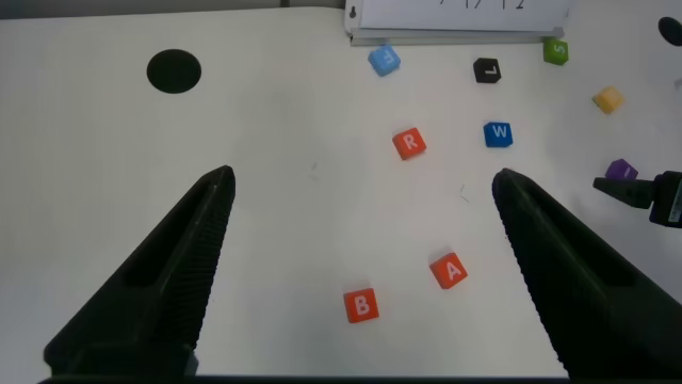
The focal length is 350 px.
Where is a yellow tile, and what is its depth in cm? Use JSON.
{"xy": [610, 99], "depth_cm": 49.4}
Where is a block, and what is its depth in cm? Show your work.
Position in the image: (360, 300)
Endpoints: (358, 291), (364, 321)
Apparent size = sqrt((364 - 358)^2 + (321 - 291)^2) = 31 px
Real size: about 2.9 cm
Distance from the camera = focal length * real size / apparent size = 350 * 2.9 / 31 = 32.7 cm
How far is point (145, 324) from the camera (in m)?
0.064
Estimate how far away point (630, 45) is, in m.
0.557
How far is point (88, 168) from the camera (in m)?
0.348
